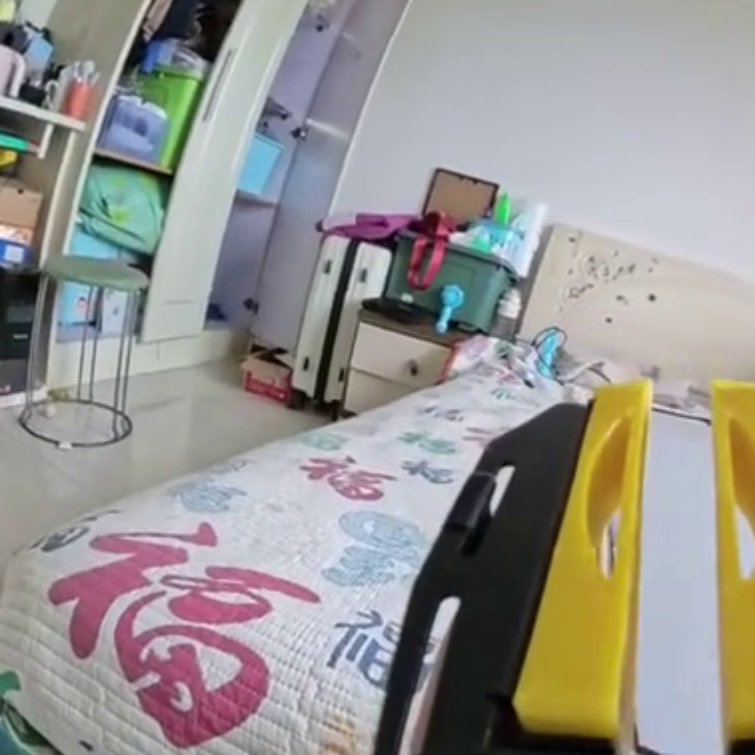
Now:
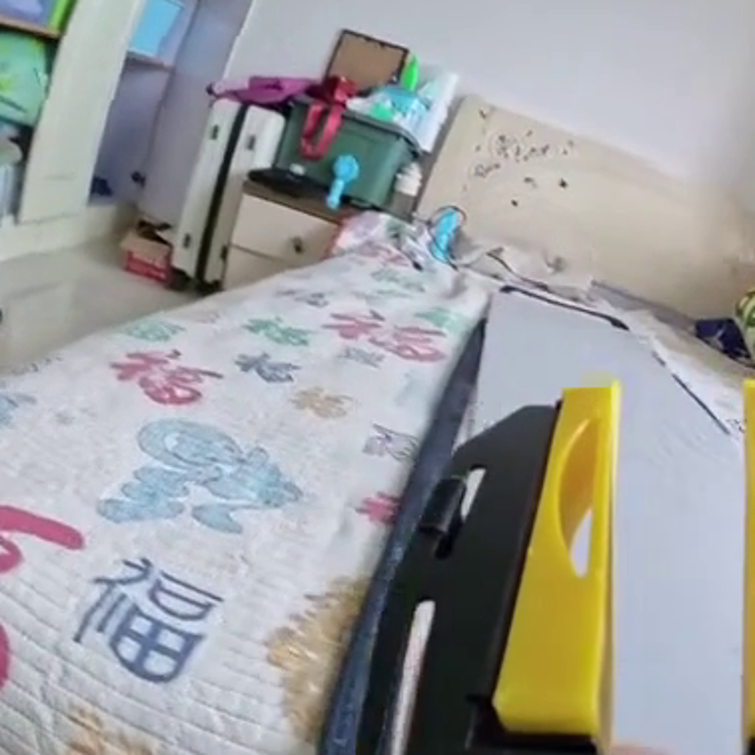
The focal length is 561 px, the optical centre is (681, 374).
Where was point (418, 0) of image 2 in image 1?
[503, 140]
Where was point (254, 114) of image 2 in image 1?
[364, 250]
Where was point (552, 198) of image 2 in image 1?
[643, 313]
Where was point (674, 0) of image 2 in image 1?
[735, 119]
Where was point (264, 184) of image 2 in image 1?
[377, 313]
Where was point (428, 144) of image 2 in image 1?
[524, 271]
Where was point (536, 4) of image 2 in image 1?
[610, 136]
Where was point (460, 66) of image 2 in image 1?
[547, 198]
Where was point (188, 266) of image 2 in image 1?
[308, 387]
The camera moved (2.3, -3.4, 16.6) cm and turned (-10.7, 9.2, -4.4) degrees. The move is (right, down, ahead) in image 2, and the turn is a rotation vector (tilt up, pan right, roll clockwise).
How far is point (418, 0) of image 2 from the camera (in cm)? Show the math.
Same point in image 1: (503, 140)
Lens distortion: too large to triangulate
Depth: about 272.1 cm
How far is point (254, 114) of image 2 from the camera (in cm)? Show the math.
Same point in image 1: (364, 250)
Lens distortion: too large to triangulate
Depth: about 217.0 cm
